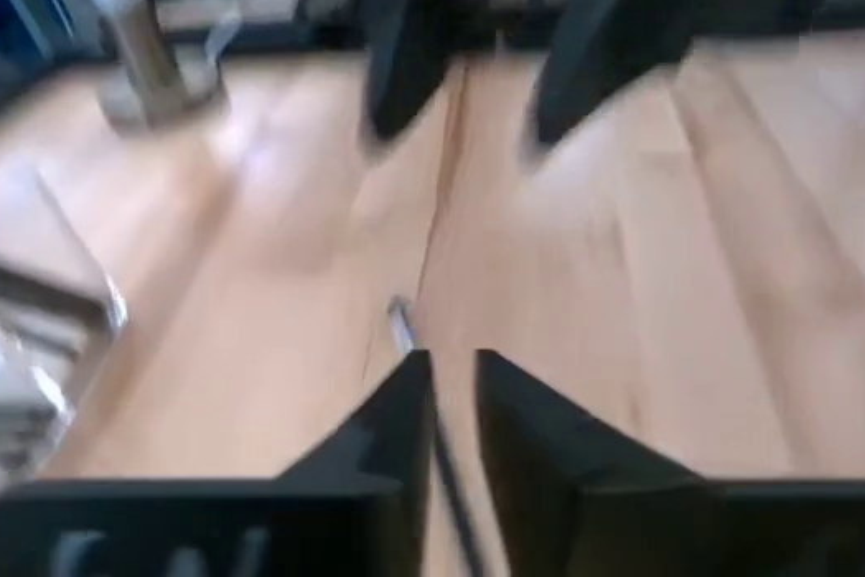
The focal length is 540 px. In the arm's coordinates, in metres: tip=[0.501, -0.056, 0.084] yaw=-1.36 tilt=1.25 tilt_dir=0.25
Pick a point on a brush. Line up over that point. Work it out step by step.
Brush: at (401, 323)
Spot straight below the gripper: (472, 556)
Offset right in the picture ~ -0.022 m
Offset up in the picture ~ 0.095 m
Picture right, in the arm's axes = (cos(yaw), sin(yaw)) = (cos(-1.36), sin(-1.36)) = (0.209, -0.978)
Picture up, in the arm's axes = (-sin(yaw), cos(yaw)) = (0.978, 0.209)
Move = offset right * picture right + offset up * picture up = -0.022 * (0.209, -0.978) + 0.095 * (0.978, 0.209) = (0.088, 0.041) m
New position = tip + move = (0.501, -0.056) + (0.088, 0.041) = (0.589, -0.015) m
Distance to move = sqrt(0.088**2 + 0.041**2) = 0.097 m
Already lined up (within 0.02 m)? 0.097 >= 0.02, so no
